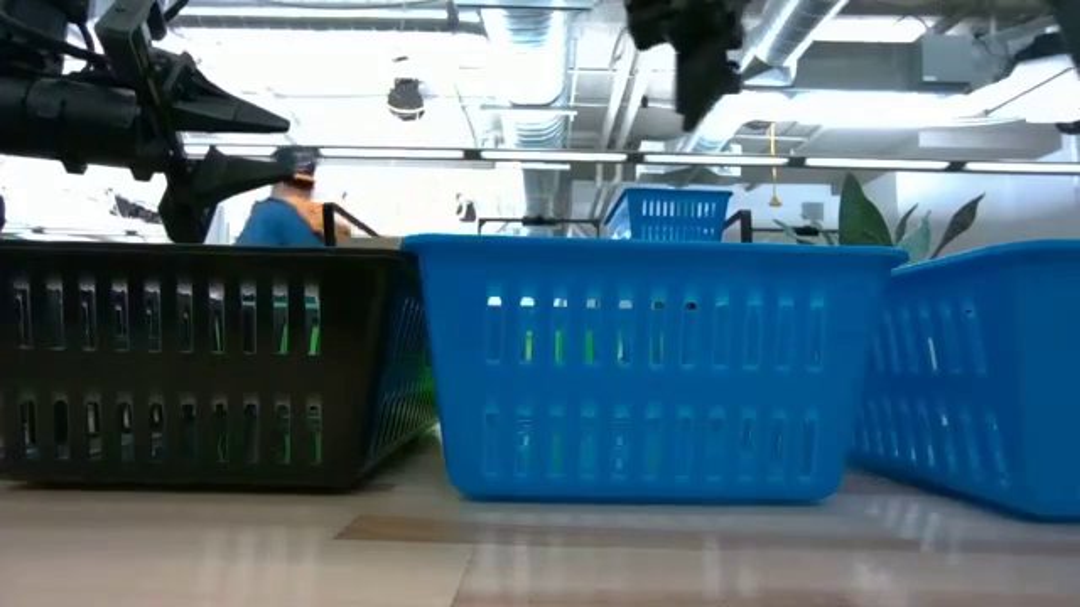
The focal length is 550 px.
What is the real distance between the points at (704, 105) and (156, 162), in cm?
47.4
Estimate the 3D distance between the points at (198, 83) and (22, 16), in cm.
11.5
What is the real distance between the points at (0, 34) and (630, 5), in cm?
48.5
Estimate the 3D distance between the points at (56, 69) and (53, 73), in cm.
0.6
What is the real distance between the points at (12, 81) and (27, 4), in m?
0.057
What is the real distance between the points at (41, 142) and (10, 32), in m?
0.074
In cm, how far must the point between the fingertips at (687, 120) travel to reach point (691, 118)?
2.1
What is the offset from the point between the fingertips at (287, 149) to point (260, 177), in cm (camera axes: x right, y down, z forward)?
-2.3, 2.2, 0.3
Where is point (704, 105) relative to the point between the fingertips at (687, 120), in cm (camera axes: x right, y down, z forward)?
2.1, -2.0, 1.6
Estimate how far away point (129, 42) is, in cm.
32.6
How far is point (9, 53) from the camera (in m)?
0.373
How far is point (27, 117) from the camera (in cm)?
36.4
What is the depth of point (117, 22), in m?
0.327
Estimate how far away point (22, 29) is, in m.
0.371
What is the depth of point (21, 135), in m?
0.367
